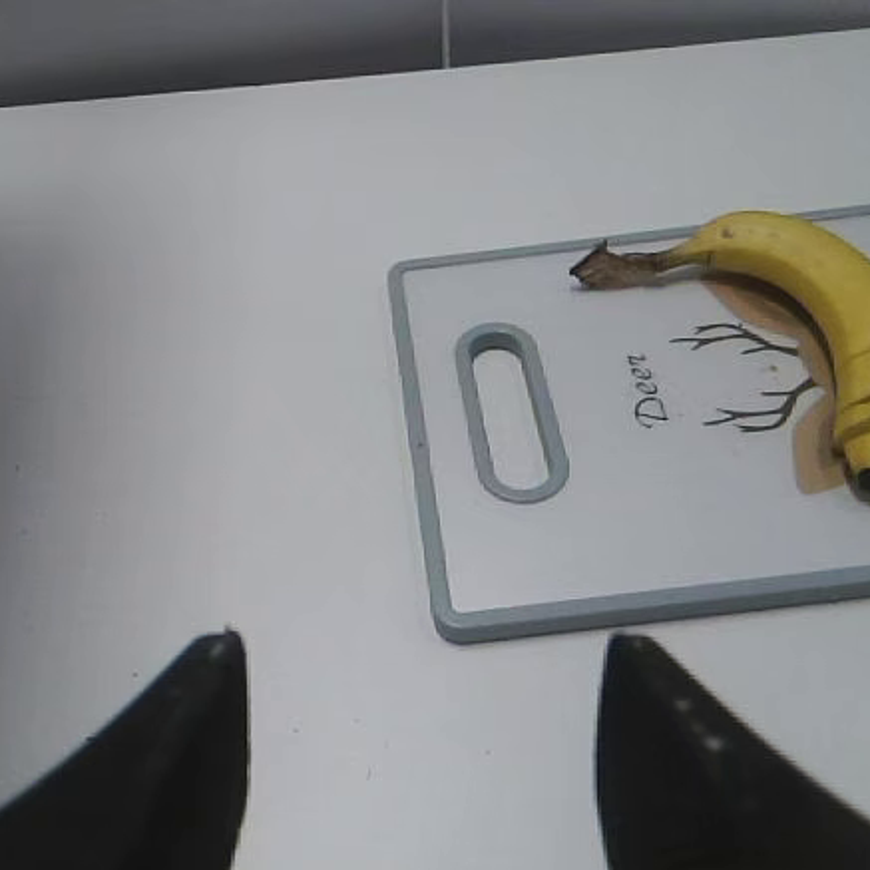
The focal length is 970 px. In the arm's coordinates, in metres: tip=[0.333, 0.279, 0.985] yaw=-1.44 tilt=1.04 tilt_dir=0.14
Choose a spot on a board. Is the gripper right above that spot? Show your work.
Board: at (438, 500)
Going straight down, the gripper lands: below the image
Error right in the image: about 0.008 m
Error up in the image: about 0.200 m
Image right, in the arm's axes = (cos(yaw), sin(yaw)) = (cos(-1.44), sin(-1.44)) = (0.130, -0.991)
Image up, in the arm's axes = (-sin(yaw), cos(yaw)) = (0.991, 0.130)
Move = error right * image right + error up * image up = 0.008 * (0.130, -0.991) + 0.200 * (0.991, 0.130) = (0.199, 0.018) m
Goal = tip + move = (0.333, 0.279) + (0.199, 0.018) = (0.532, 0.297) m
Length of the move = sqrt(0.199^2 + 0.018^2) = 0.200 m
Lined up (within 0.02 m)? 0.200 >= 0.02, so no
